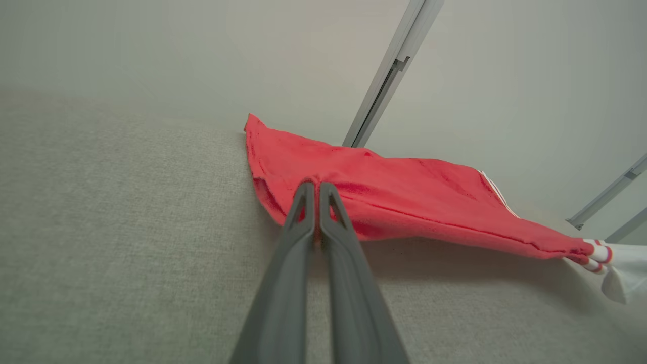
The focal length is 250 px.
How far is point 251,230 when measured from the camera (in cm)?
18.3

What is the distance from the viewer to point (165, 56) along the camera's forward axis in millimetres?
498

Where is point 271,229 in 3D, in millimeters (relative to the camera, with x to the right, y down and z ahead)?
(-39, 42, 191)

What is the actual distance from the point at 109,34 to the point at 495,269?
0.729 metres

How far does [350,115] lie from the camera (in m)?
0.633

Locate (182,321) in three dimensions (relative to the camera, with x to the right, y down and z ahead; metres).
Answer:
(-0.071, 0.074, 0.122)

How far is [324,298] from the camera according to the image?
6.24 inches

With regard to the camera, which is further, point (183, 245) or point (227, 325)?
point (183, 245)

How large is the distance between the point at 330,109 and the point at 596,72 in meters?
0.746

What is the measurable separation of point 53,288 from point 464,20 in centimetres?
73.0

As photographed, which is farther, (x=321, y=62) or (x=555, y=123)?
(x=555, y=123)

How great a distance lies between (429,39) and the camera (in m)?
0.549

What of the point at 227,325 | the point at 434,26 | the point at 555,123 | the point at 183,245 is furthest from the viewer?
the point at 555,123

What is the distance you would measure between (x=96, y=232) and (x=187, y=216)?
5.1 centimetres

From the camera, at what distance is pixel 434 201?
0.257 m

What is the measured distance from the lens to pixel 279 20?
0.488 m

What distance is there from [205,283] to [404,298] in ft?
0.445

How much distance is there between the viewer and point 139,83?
0.521 metres

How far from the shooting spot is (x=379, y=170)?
272 mm

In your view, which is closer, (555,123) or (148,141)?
(148,141)

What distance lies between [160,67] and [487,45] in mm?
733

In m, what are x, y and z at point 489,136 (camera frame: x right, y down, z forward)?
(0.493, -0.114, 0.722)

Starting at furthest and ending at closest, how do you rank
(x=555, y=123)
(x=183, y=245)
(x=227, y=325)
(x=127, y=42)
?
(x=555, y=123)
(x=127, y=42)
(x=183, y=245)
(x=227, y=325)
